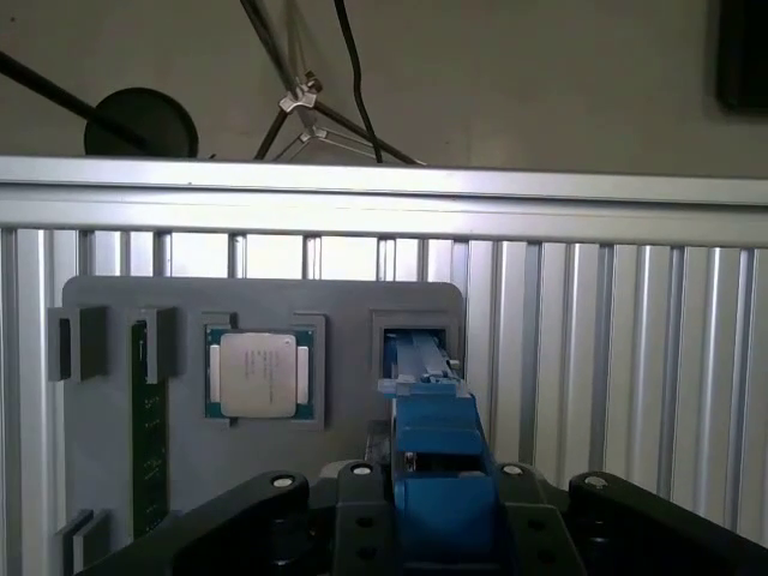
(1) will need to grip the small silver processor chip seen at (257,360), how wide is it
Report lengths in cm. Number only.
Solution: 3.7
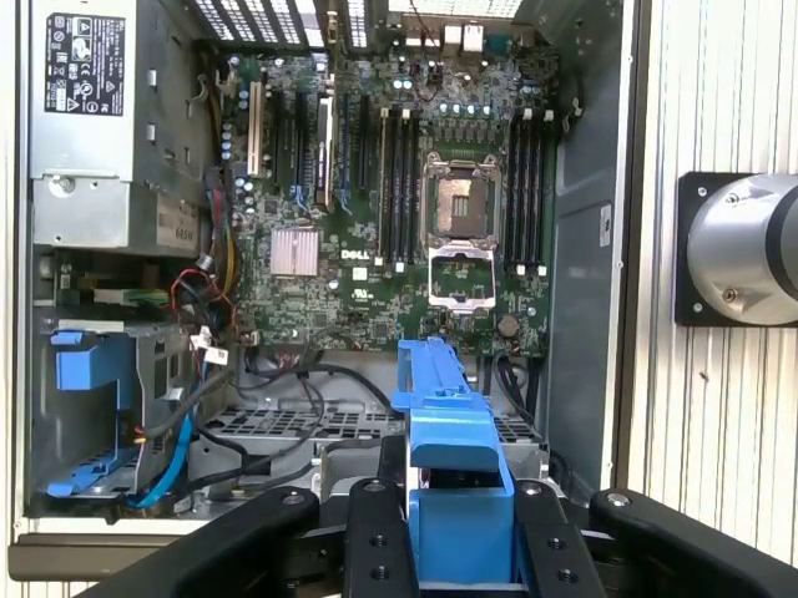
(2) will need to grip the motherboard seen at (392,181), how wide is it
Report lengths in cm. Number only.
Solution: 30.9
